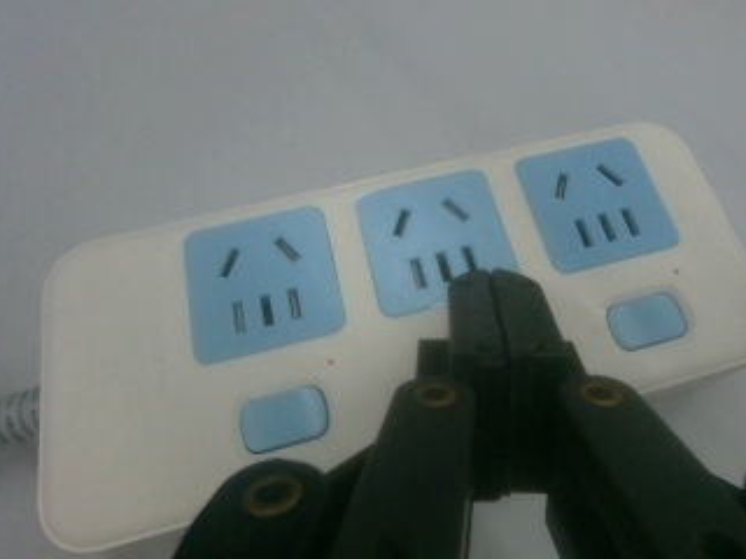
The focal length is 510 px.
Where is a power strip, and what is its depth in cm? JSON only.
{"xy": [236, 320], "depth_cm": 11.4}
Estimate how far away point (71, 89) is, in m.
0.173
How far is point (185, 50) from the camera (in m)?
0.182
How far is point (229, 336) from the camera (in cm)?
11.3
